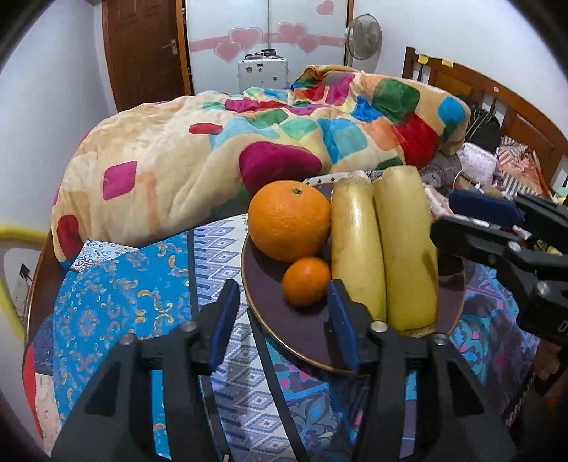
<question>Is the patchwork blanket located at column 270, row 142 less than 28 in out from the lens? Return a boolean.</question>
<answer>True</answer>
